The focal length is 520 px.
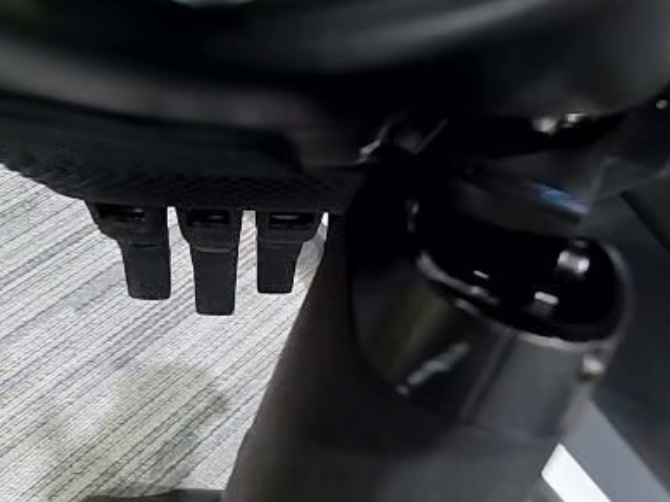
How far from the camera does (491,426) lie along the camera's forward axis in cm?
6.6

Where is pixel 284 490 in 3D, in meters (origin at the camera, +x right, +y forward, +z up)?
(-0.008, 0.075, -0.036)

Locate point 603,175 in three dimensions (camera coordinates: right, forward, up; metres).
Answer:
(0.031, 0.066, 0.008)

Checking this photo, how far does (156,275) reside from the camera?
153mm

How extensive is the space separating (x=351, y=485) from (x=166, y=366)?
56.2 cm

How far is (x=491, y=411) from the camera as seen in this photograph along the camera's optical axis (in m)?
0.066

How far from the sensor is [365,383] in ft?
0.220

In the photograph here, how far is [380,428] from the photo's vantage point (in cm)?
6.7

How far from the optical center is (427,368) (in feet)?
0.213

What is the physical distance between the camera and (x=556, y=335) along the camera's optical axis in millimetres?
65

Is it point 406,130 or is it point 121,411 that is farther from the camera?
point 121,411

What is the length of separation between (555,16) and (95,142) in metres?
0.050

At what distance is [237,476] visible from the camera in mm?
87

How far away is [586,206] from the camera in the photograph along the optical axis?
6.6cm

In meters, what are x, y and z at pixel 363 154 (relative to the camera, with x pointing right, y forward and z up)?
(0.003, 0.066, 0.012)

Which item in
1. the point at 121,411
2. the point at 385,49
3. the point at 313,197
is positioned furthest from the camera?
the point at 121,411

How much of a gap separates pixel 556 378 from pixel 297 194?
1.72 inches

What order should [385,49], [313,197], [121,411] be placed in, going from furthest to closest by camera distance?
1. [121,411]
2. [313,197]
3. [385,49]

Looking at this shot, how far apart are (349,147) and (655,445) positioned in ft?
2.377

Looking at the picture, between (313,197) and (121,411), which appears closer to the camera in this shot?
(313,197)

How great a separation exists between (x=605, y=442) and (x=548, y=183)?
0.660 m

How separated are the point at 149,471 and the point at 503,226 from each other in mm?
572

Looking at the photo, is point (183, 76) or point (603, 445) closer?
point (183, 76)
